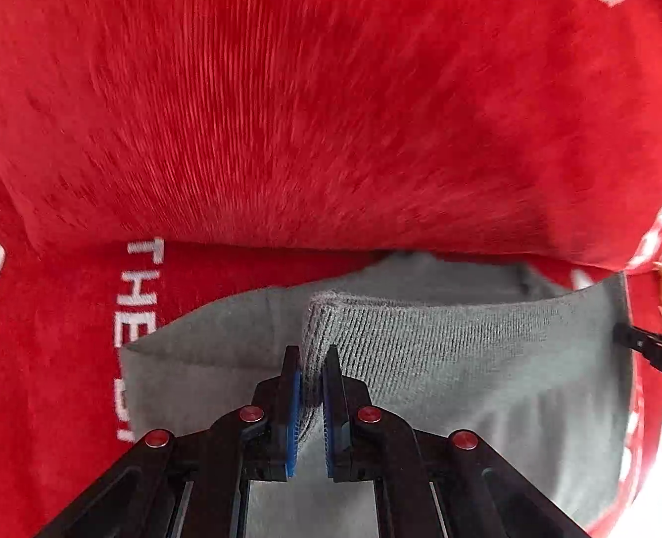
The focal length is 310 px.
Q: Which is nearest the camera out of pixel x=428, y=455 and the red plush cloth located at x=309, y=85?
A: pixel x=428, y=455
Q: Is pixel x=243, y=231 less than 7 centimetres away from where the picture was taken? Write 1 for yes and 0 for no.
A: 0
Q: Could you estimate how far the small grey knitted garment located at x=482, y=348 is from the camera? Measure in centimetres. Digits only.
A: 15.1
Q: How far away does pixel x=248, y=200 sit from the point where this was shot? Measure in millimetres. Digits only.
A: 142
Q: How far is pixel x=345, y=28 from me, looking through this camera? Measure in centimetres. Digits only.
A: 7.3
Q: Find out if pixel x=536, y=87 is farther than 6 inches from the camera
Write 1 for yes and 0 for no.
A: 0
